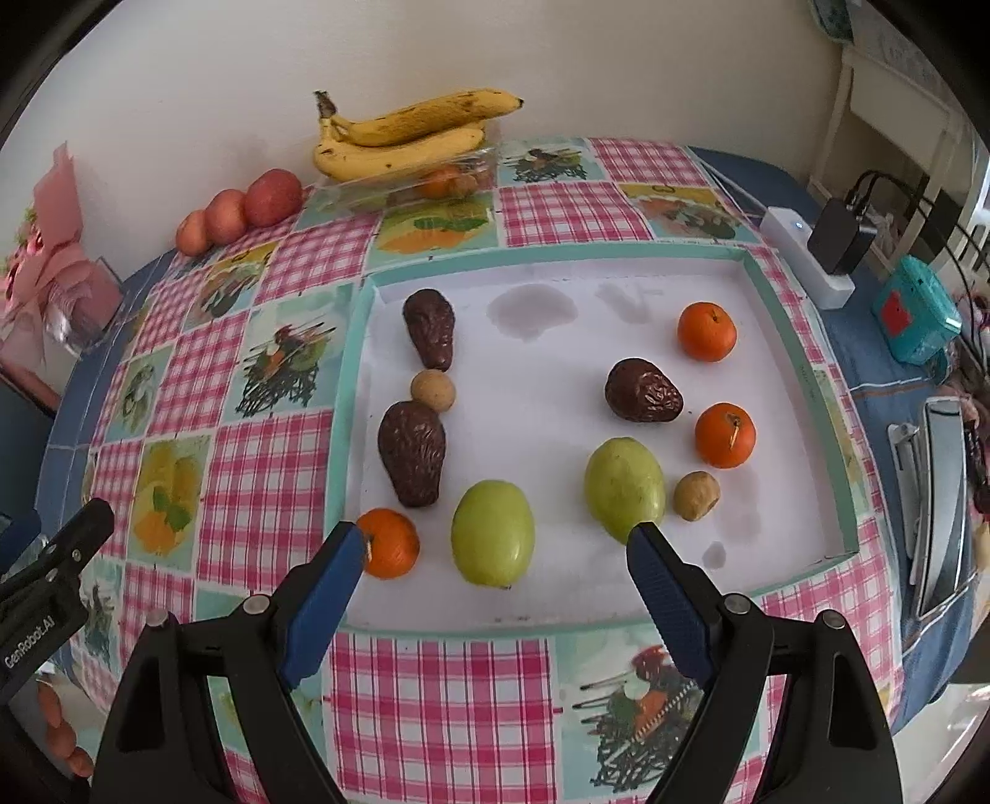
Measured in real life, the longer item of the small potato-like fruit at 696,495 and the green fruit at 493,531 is the green fruit.
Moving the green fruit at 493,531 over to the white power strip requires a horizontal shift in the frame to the right.
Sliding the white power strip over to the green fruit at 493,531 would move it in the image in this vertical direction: down.
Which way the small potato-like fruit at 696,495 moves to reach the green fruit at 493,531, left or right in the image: left.
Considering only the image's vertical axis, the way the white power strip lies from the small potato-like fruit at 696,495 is up.
